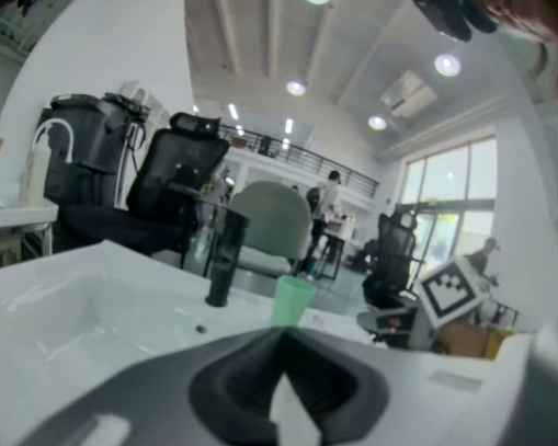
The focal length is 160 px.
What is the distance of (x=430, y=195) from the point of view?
12.779 ft

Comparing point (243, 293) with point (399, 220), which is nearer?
point (243, 293)

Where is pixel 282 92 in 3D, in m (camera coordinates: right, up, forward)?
(0.102, 4.667, 5.218)

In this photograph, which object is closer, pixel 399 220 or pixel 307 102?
pixel 399 220

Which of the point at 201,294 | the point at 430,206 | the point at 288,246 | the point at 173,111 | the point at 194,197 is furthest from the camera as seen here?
the point at 430,206

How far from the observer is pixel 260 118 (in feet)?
17.933

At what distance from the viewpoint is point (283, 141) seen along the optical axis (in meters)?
5.671

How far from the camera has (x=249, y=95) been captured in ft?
16.981

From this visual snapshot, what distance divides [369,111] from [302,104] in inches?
93.25

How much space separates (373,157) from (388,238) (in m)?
6.179

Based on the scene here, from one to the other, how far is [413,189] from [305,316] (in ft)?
20.700

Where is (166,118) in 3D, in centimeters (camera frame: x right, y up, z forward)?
(-178.2, 171.8, 218.3)

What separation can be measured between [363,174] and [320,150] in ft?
6.147

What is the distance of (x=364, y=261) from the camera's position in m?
4.362

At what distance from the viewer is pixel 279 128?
5.591 meters

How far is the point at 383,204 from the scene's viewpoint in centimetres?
548.2

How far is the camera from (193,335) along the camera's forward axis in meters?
0.190

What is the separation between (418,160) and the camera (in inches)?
179.69

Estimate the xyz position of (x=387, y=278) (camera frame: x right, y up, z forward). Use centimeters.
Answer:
(79.8, -39.1, 103.2)

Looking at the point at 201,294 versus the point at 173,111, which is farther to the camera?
the point at 173,111

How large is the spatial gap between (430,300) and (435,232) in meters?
5.078

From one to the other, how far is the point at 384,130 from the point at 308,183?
383.3 centimetres

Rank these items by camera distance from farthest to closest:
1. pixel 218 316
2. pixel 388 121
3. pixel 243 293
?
1. pixel 388 121
2. pixel 243 293
3. pixel 218 316
